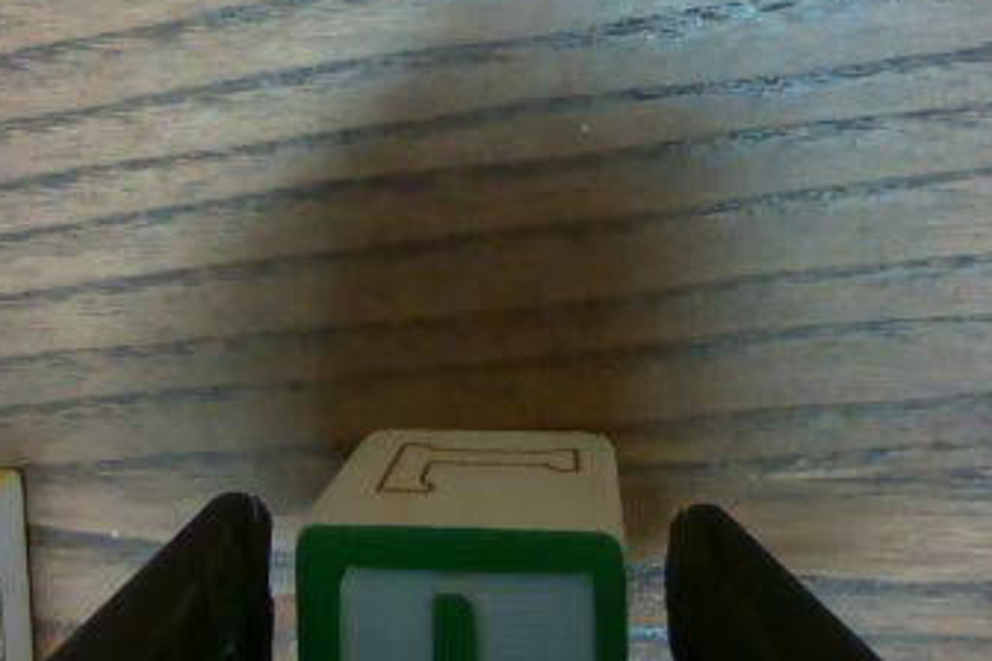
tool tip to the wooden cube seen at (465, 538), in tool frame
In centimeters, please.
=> Left by 0.2 centimetres / up by 1.5 centimetres / back by 1.4 centimetres.
